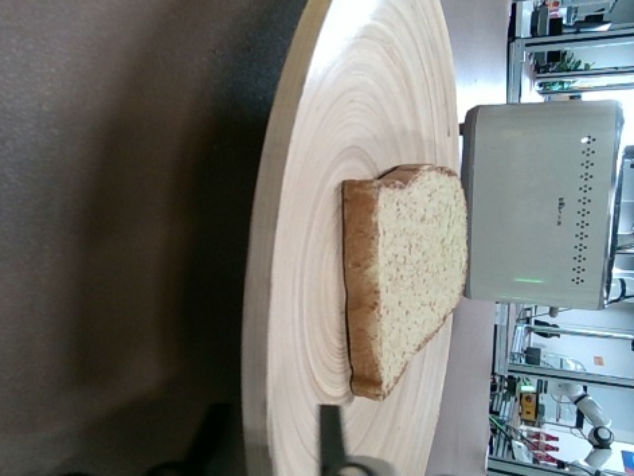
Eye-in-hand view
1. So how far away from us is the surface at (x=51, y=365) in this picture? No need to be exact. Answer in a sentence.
By my estimate, the surface at (x=51, y=365) is 12 cm from the camera.
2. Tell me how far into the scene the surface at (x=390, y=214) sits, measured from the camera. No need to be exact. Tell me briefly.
The surface at (x=390, y=214) sits 26 cm from the camera.
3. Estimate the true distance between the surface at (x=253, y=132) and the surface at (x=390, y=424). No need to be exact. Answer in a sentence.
The straight-line distance between the surface at (x=253, y=132) and the surface at (x=390, y=424) is 20 cm.
